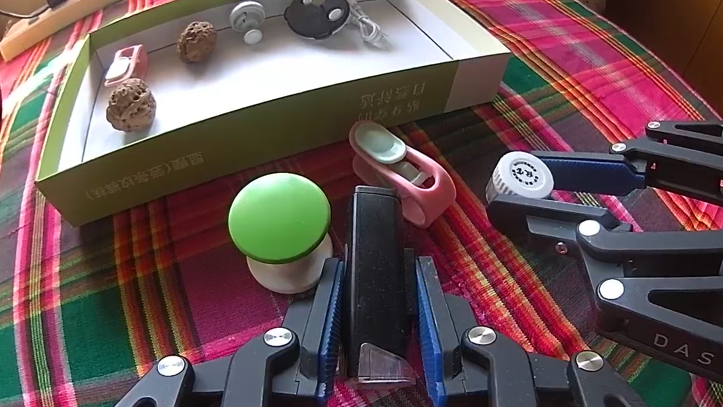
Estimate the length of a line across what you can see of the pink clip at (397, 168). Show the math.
Physical size ~ 4.9 cm
Opposite edges: (351, 128), (444, 210)
Size in pixels = sqrt((444 - 351)**2 + (210 - 128)**2) = 124 px
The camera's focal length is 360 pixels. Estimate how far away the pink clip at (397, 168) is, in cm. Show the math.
Distance from the camera = focal length * physical size / size in pixels = 360 * 4.9 / 124 = 14.2 cm
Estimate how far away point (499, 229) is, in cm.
14.5
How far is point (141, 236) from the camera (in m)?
0.131
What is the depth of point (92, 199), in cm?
12.1
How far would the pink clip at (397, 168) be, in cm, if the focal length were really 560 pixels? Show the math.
Distance from the camera = focal length * physical size / size in pixels = 560 * 4.9 / 124 = 22.1 cm
